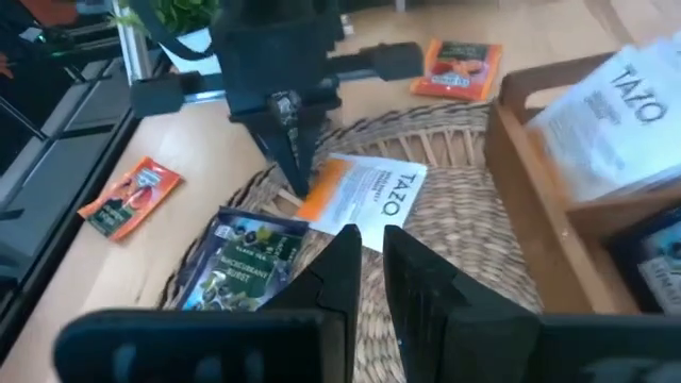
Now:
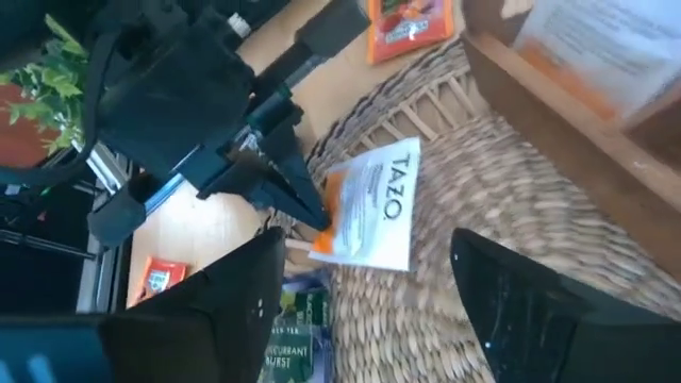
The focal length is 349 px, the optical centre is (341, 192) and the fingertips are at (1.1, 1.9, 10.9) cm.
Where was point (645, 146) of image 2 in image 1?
[575, 226]
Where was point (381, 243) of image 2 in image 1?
[370, 228]
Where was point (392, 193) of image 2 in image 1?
[394, 196]
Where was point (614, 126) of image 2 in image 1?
[563, 206]
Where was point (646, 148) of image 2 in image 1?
[575, 228]
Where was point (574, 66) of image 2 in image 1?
[556, 158]
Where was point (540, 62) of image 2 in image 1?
[536, 146]
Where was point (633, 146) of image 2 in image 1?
[567, 222]
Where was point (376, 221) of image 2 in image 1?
[372, 212]
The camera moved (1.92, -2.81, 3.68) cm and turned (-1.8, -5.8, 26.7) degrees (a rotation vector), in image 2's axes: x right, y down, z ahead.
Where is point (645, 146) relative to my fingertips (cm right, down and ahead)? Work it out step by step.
Match in image 1: (575, 226)
Lens distortion: small
Corrected for the turn = (575, 226) rotated by (1.8, 5.8, -26.7) degrees = (616, 92)
Shift in y = 92 - 146 = -54 px
Pixels from centre = 92 - 192 = -100 px
Depth = (focal length × move down - pixels from centre × move ahead) / shift = (349 × (-2.81) - (-100) × 3.68) / (-54) = (-980.69 - (-368)) / (-54) = -612.69 / (-54) = 11.3 cm
Right of the camera ≈ 10.0 cm
Down from the camera ≈ -1.5 cm
Offset = (right, down, depth) - fingertips = (10.0, -1.5, 11.3) - (1.1, 1.9, 10.9) = (8.9, -3.4, 0.4) cm
Between the fingers? no
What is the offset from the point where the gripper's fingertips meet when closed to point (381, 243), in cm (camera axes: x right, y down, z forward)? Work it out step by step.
Match in image 1: (370, 228)
Lens distortion: small
Corrected for the turn = (370, 228) rotated by (1.8, 5.8, -26.7) degrees = (415, 193)
Shift in y = 193 - 243 = -50 px
Pixels from centre = 193 - 192 = 1 px
Depth = (focal length × move down - pixels from centre × move ahead) / shift = (349 × (-2.81) - 1 × 3.68) / (-50) = (-980.69 - 3.68) / (-50) = -984.37 / (-50) = 19.7 cm
Right of the camera = (x - centre x) × depth / focal length = (381 - 341) × 19.7 / 349 = 2.3 cm
Down from the camera = (y - centre y) × depth / focal length = (243 - 192) × 19.7 / 349 = 2.9 cm
Offset = (right, down, depth) - fingertips = (2.3, 2.9, 19.7) - (1.1, 1.9, 10.9) = (1.2, 1.0, 8.8) cm
Between the fingers? no
